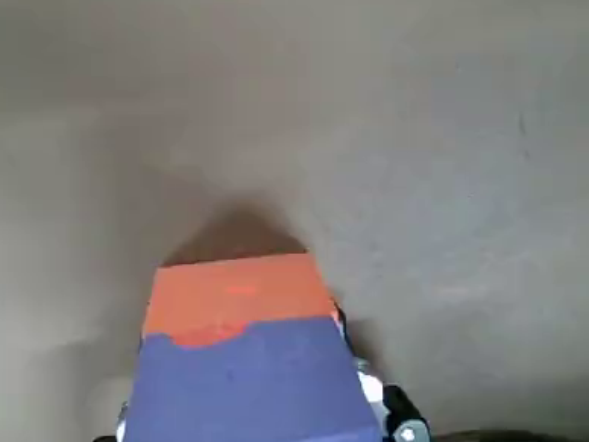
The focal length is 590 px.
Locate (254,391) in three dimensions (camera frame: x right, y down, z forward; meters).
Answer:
(-0.010, 0.042, 0.143)

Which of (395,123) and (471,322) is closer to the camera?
(395,123)

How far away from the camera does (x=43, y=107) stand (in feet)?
0.703

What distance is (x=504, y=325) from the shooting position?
0.260 m

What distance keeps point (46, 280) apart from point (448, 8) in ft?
0.613

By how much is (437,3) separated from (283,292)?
0.389ft

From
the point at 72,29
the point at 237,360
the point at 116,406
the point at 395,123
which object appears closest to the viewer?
the point at 237,360

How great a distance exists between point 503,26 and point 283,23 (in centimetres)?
8.1

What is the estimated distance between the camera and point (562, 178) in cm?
24.3

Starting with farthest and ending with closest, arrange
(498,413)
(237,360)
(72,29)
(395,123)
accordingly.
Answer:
(498,413)
(395,123)
(72,29)
(237,360)

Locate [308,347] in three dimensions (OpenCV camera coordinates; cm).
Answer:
(0.4, 3.5, 16.2)

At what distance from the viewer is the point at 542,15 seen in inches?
8.83

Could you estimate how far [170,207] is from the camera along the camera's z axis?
0.230 meters

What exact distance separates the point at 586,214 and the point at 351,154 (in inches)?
4.05

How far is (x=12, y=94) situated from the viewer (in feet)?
0.695

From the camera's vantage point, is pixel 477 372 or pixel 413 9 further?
pixel 477 372

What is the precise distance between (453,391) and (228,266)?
0.397 ft

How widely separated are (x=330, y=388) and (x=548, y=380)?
0.556 ft

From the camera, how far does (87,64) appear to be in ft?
0.695

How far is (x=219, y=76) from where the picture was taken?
8.58 inches

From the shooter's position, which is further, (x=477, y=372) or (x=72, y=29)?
(x=477, y=372)

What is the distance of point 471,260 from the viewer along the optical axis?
0.817ft

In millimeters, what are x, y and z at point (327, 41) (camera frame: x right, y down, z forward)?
(12, -65, 219)
